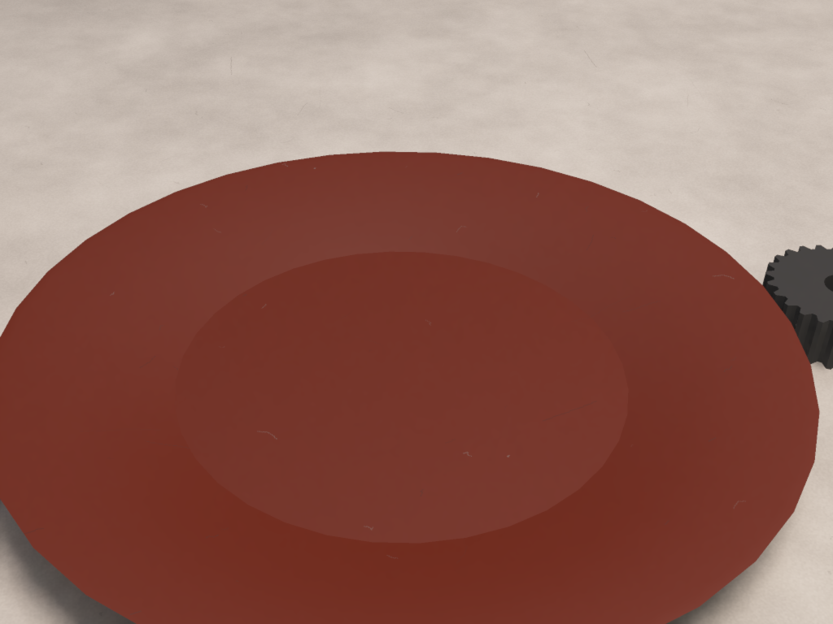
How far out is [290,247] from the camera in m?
0.375

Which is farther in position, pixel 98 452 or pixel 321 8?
pixel 321 8

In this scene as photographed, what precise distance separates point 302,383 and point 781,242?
19.5cm

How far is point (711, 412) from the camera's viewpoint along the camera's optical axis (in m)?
0.299

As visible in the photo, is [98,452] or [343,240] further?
[343,240]

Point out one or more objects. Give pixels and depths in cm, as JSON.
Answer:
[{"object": "plate", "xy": [402, 402], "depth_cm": 31.2}]

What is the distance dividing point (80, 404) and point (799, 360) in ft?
0.683

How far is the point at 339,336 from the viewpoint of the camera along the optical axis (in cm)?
33.7

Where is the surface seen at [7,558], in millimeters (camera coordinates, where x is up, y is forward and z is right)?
(-63, 267, -104)

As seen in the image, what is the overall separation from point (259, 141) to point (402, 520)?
0.763ft

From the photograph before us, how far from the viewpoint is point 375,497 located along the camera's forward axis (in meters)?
0.280

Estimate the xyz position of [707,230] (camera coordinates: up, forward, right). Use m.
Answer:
(0.031, 0.402, 0.111)

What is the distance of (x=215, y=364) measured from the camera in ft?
1.067

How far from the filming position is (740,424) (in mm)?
292

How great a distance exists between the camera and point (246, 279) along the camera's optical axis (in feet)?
1.185

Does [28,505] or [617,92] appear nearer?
[28,505]

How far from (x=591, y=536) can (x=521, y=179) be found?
0.172 meters

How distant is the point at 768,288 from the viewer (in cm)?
34.4
